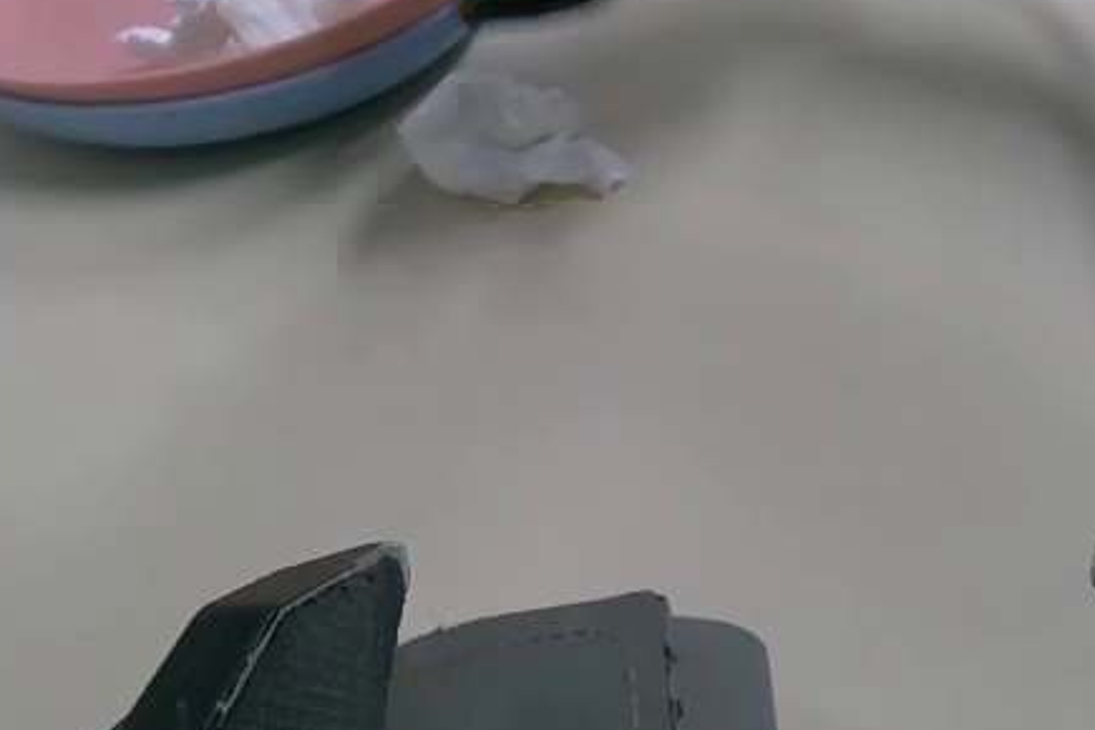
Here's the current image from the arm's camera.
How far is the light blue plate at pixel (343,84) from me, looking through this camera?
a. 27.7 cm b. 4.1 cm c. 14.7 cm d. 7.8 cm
a
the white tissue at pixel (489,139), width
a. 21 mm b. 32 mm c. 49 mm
b
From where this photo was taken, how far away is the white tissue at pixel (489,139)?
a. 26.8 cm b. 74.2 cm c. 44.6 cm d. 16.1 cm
a
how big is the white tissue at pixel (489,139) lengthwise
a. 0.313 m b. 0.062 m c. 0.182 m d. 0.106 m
b
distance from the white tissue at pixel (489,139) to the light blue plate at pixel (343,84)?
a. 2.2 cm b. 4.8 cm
b
